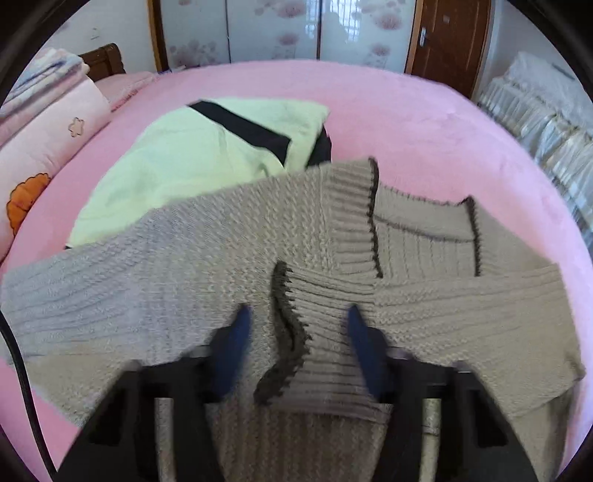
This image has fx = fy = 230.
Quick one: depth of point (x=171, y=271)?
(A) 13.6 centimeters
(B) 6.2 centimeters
(A) 13.6 centimeters

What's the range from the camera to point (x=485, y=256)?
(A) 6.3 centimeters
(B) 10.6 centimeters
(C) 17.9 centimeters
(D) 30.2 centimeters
(C) 17.9 centimeters

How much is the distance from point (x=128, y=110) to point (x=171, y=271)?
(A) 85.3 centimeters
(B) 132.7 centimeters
(A) 85.3 centimeters

